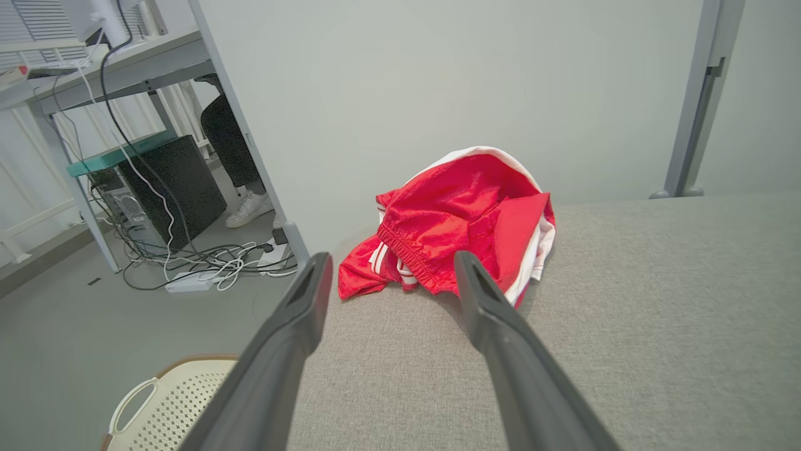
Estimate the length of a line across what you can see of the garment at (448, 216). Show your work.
True span ~ 14.6 cm
Opposite edges: (445, 292), (451, 152)
Span in pixels = sqrt((451 - 445)**2 + (292 - 152)**2) = 140 px
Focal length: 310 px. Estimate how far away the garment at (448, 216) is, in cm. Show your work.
Distance = focal length * true span / span in pixels = 310 * 14.6 / 140 = 32.3 cm
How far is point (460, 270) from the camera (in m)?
0.096
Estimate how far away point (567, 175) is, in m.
0.678
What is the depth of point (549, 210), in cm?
35.0
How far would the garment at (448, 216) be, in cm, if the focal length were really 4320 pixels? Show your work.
Distance = focal length * true span / span in pixels = 4320 * 14.6 / 140 = 450.5 cm
